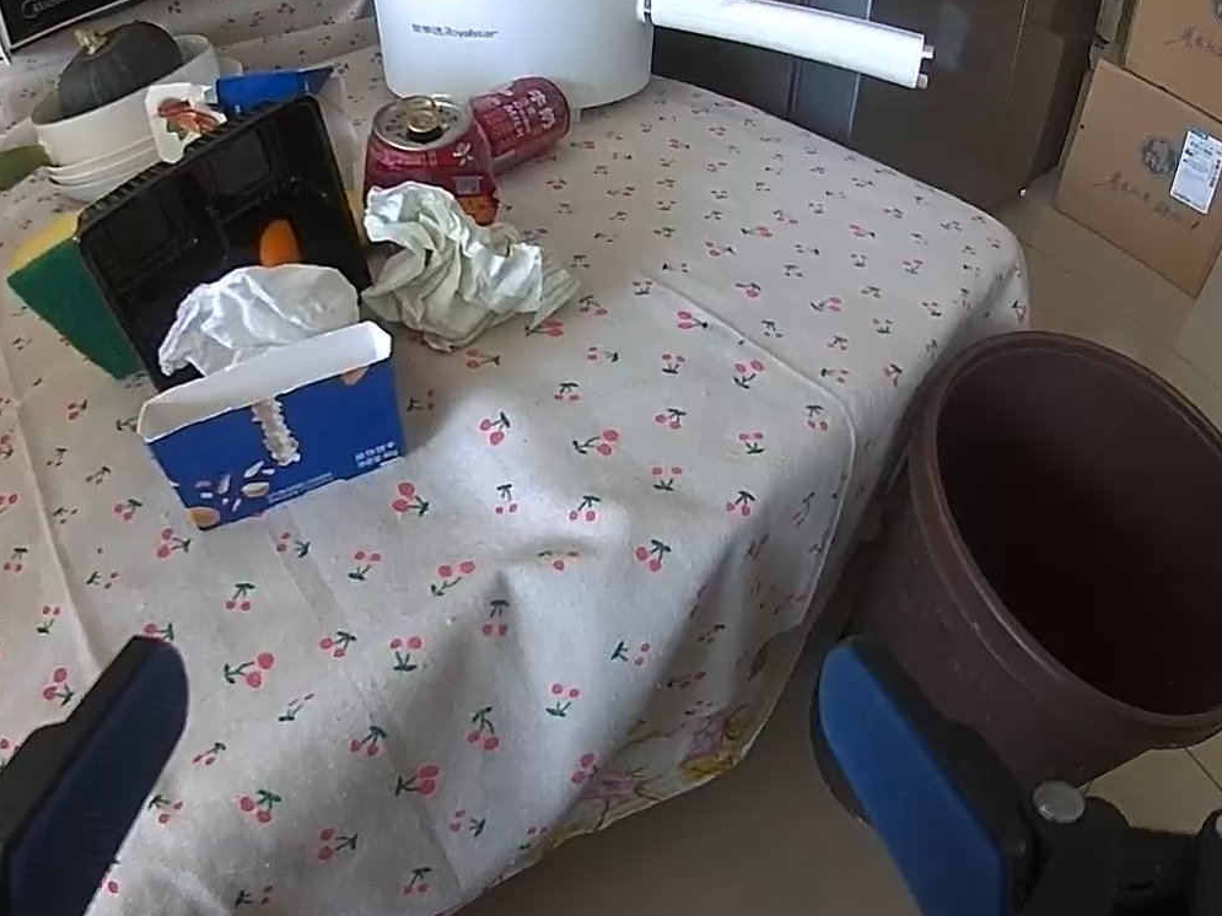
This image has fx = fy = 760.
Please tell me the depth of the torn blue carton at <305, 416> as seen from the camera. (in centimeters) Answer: The torn blue carton at <305, 416> lies at roughly 26.3 centimeters from the camera.
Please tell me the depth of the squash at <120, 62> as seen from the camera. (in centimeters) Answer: The squash at <120, 62> lies at roughly 44.0 centimeters from the camera.
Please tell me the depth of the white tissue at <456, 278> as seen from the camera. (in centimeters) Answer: The white tissue at <456, 278> lies at roughly 31.5 centimeters from the camera.
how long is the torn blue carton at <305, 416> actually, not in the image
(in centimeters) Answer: End to end, the torn blue carton at <305, 416> spans about 9.0 centimeters.
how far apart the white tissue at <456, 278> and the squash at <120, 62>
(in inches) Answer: The white tissue at <456, 278> and the squash at <120, 62> are 13.5 inches apart.
